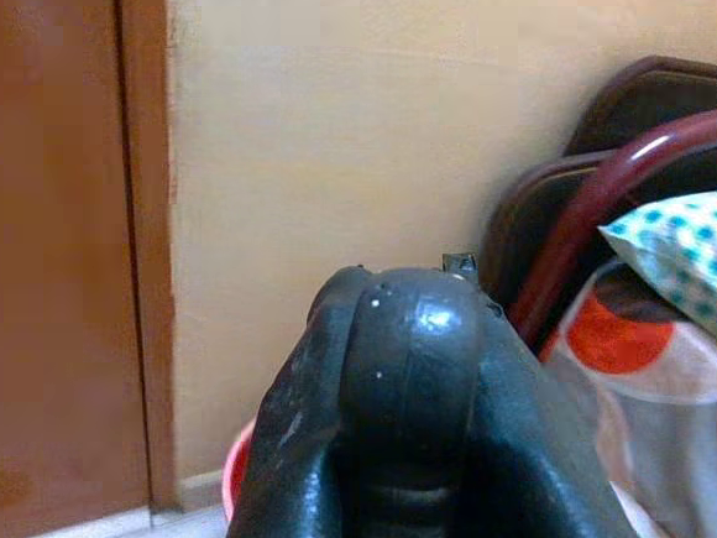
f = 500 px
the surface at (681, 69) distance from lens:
659 mm.
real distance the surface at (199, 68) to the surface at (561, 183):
459 mm.
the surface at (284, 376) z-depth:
71 mm.
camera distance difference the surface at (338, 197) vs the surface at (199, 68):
137 mm.
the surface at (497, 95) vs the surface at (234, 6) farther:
The surface at (497, 95).
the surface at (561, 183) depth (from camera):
648 mm.
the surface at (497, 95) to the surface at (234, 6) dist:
324 mm.
